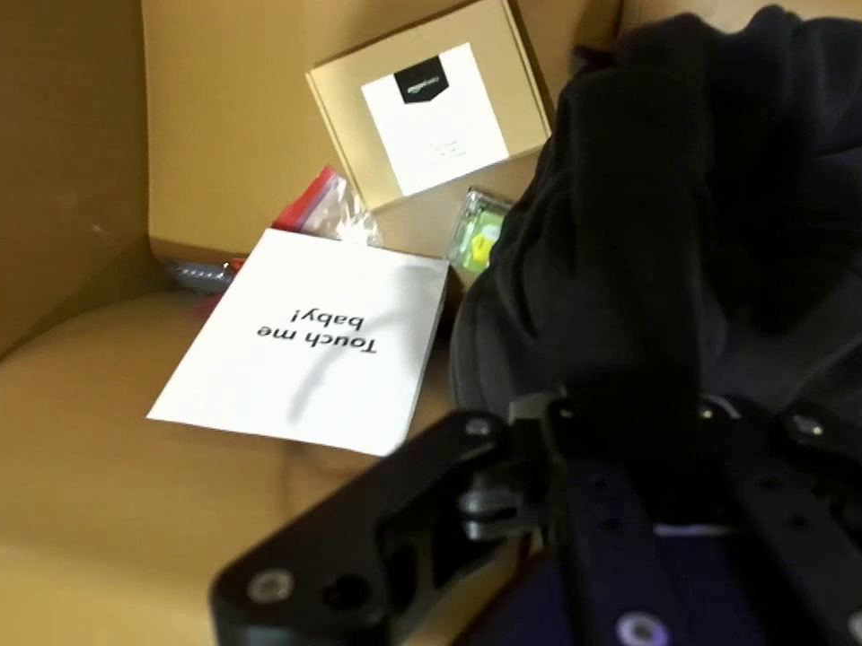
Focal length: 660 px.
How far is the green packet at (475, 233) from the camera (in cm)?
77.4
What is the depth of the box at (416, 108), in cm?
72.3
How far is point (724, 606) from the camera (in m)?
0.08
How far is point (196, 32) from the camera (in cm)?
77.3
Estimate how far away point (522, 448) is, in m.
0.12
